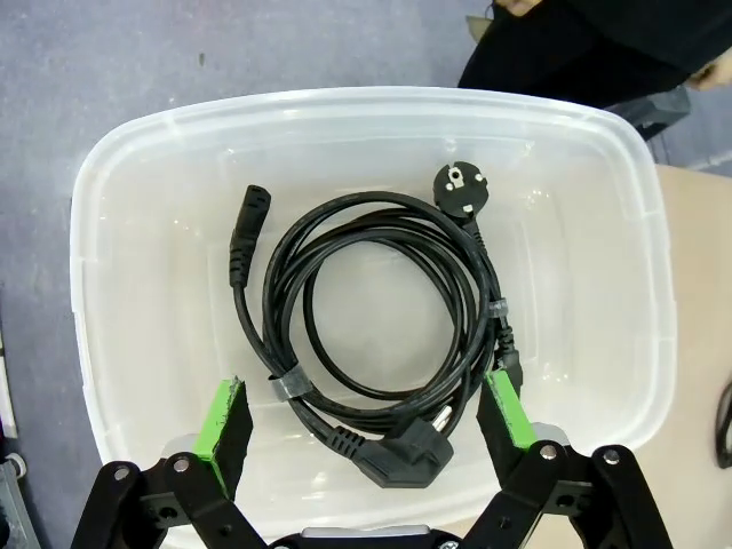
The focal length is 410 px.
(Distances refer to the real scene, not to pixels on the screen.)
straight-line distance the spot at (508, 494) to the spot at (360, 16):
149 cm
lens-to-spot at (508, 494) distance:
8 cm
direct distance the spot at (177, 364)–the spot at (713, 162):
221 cm
the spot at (268, 384) camera range:
27 cm
distance camera to the spot at (360, 16):
122 cm
est. distance the spot at (357, 288) to the spot at (268, 384):
9 cm
distance from camera to the spot at (357, 288):
29 cm
measured depth of the spot at (177, 364):
26 cm
